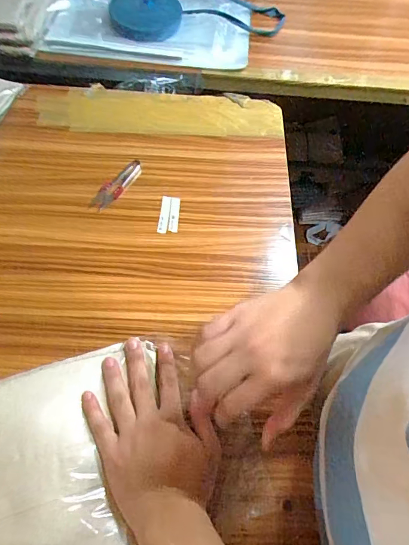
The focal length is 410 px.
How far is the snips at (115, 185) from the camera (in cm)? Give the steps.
Endpoints: (91, 206), (140, 165)
Physical size ≈ 9.4 cm
Size in the image = √((140 - 91)² + (206 - 165)²) = 64 px
Distance = focal length · physical size / size in the image = 410 · 9.4 / 64 = 60.2 cm
